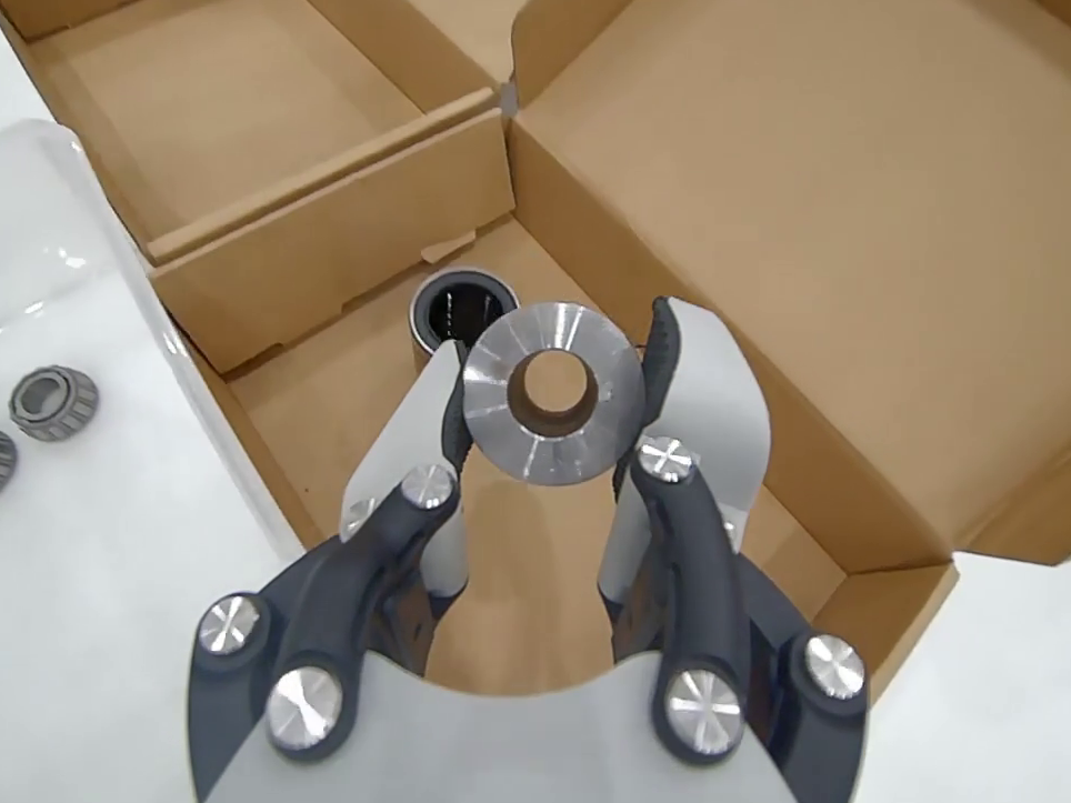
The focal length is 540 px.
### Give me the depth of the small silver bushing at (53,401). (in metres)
0.272 m

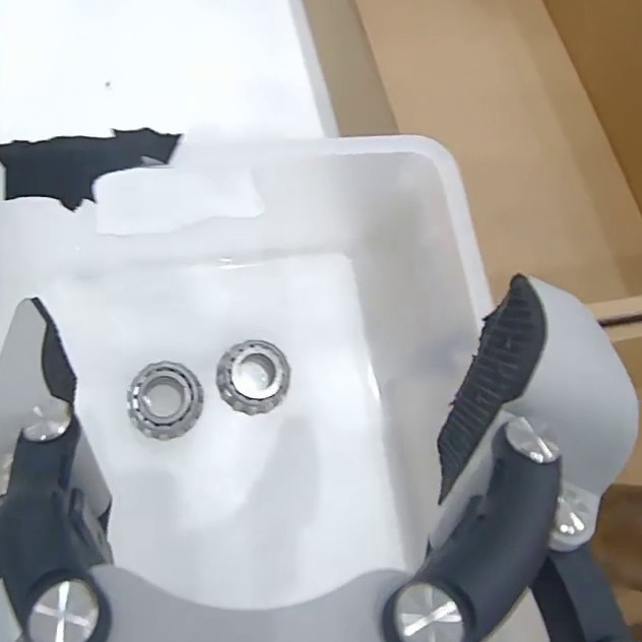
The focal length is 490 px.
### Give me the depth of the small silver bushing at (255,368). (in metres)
0.253 m

